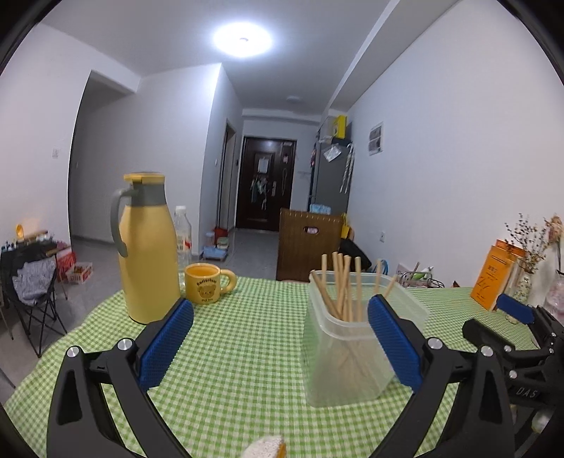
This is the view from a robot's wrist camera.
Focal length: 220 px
range to the yellow thermos jug near (148, 254) = 36.1 centimeters.
the yellow mug near (206, 283) range from camera = 50.7 centimeters.
depth to point (136, 344) = 6.4 centimeters.
